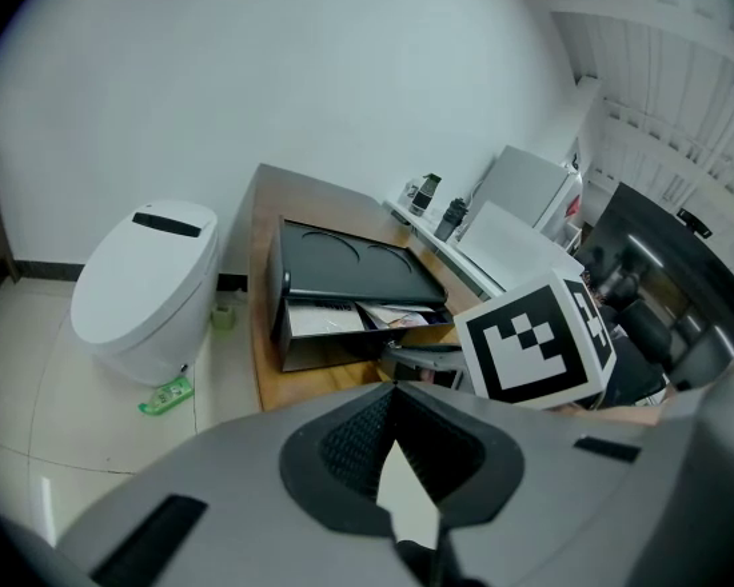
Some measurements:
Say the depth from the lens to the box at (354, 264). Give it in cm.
About 26.1 centimetres from the camera.
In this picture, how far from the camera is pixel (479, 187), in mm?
Maybe 1214 millimetres.
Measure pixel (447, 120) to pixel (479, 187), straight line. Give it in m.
~0.562 metres
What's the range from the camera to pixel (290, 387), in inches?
I'd say 7.2 inches.
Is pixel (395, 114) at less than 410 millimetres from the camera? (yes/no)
no
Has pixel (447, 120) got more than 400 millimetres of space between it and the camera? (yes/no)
yes
